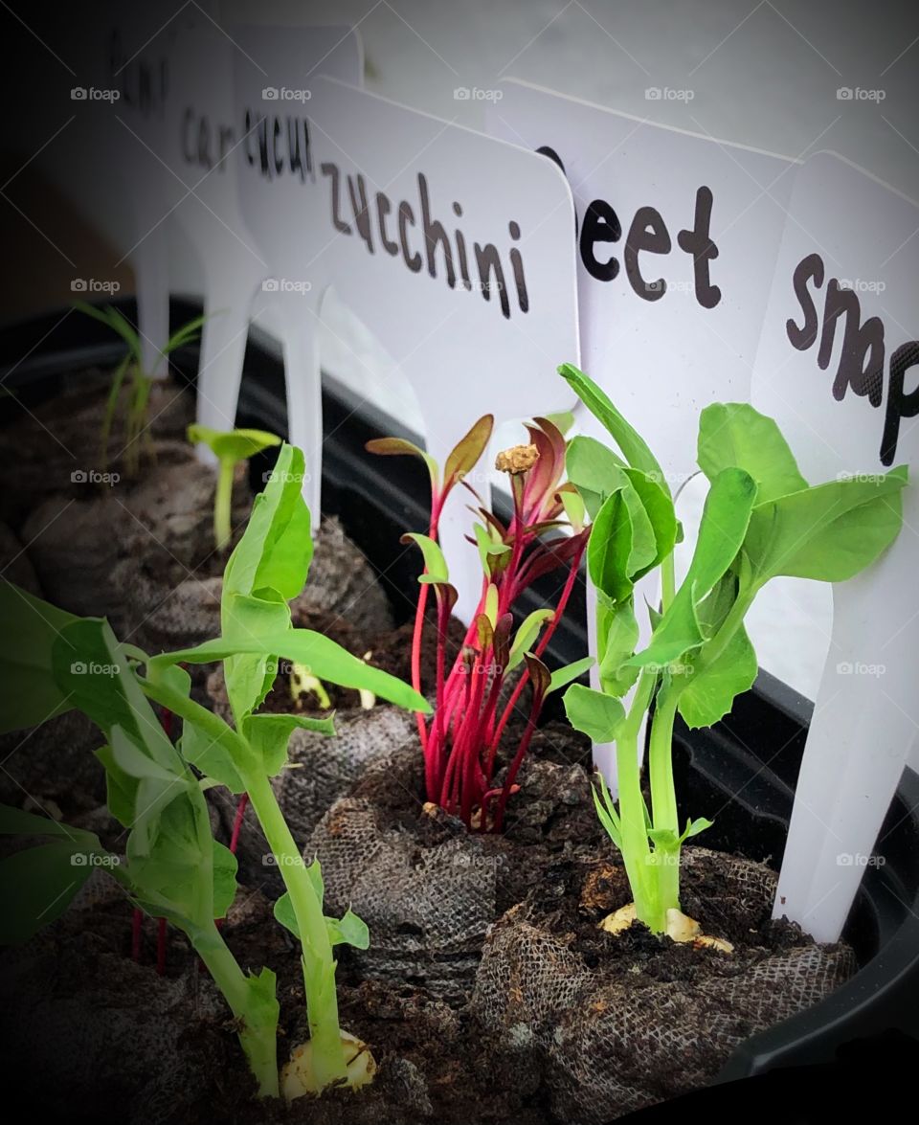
Depth estimate for the young plant shoot near column 703, row 606, please. Use inches. approximately 8.5 inches
Distance of the red plant stem near column 539, row 648 relative to the young plant shoot near column 703, row 606? Use inches. approximately 1.3 inches
depth from camera for the white plastic plant marker near column 657, row 270
Use inches. approximately 8.4 inches
Compare the depth of the broad green leaf near column 315, row 661 and the red plant stem near column 539, row 648; which is closer to the camera? the broad green leaf
Of the two, the plant stem near column 308, row 933 and pixel column 552, row 776, which is closest to the camera? the plant stem near column 308, row 933
Along the viewing direction, how far away is the red veined leaf near column 467, row 451? Use inches. approximately 8.9 inches
Tell me the distance between pixel column 552, row 776 and the broad green leaf near column 315, row 661. Use inches. approximately 3.0 inches
Tell me how far into the scene pixel column 731, row 493 sits, measured from the camera. Use inches. approximately 7.8 inches
